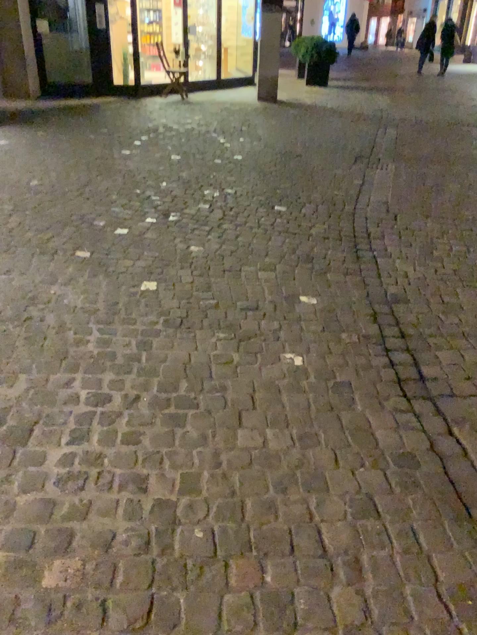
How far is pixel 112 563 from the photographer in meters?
1.39

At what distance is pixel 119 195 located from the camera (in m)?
4.17

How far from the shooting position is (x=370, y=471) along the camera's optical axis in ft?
5.73

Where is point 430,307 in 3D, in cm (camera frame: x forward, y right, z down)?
(281, 103, -2)

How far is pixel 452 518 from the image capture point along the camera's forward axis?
1.60 metres

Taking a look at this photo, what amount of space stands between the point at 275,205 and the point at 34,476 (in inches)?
121

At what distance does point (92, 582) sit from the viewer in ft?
4.38

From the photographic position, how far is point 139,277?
2.91m

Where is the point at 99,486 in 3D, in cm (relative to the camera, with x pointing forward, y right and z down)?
(161, -42, 54)

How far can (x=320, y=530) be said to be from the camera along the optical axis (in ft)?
5.02

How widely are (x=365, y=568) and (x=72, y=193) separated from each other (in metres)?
3.58

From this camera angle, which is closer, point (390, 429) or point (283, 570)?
point (283, 570)

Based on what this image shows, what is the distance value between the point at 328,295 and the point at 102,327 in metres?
1.23

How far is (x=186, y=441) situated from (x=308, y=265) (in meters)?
1.71

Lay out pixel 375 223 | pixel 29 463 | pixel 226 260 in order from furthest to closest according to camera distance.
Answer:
pixel 375 223 > pixel 226 260 > pixel 29 463

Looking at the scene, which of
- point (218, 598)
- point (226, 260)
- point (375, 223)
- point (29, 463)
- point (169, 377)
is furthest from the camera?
point (375, 223)

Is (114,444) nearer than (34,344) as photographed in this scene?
Yes

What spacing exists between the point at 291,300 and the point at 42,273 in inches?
53.6

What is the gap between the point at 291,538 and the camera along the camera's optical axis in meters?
1.50

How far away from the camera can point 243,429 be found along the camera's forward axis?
1.89m

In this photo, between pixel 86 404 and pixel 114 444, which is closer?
pixel 114 444

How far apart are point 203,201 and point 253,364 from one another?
89.1 inches

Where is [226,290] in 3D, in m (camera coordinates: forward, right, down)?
(2.86, -0.06, -0.11)
